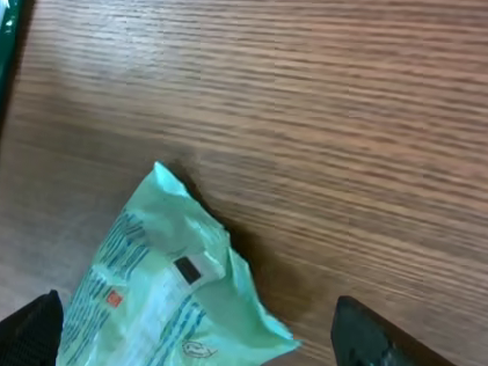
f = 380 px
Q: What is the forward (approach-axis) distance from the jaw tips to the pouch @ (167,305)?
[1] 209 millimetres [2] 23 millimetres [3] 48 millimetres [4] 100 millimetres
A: [2]
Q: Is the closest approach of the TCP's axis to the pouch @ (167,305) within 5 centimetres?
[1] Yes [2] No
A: [1]
